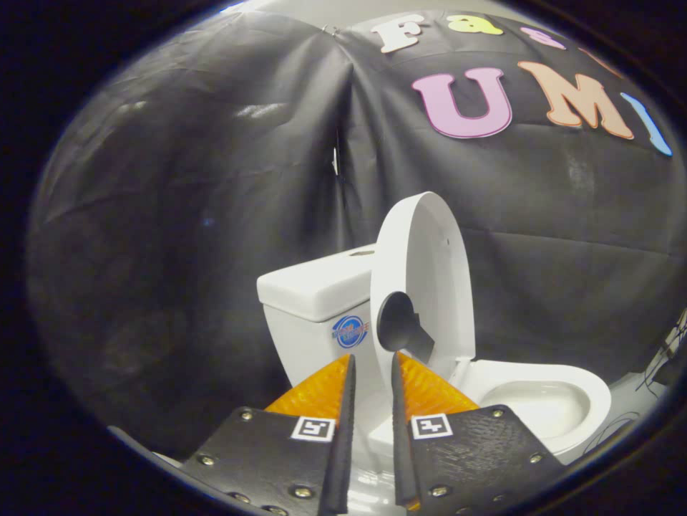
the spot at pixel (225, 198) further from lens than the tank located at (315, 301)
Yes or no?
yes
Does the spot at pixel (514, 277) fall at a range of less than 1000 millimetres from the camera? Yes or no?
yes
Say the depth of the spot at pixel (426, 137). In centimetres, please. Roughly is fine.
The camera is 66 centimetres from the spot at pixel (426, 137).
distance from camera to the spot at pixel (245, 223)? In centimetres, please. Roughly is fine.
Maybe 50 centimetres.
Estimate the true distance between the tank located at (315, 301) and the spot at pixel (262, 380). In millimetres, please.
Estimated: 489 millimetres.
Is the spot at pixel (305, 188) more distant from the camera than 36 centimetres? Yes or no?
yes
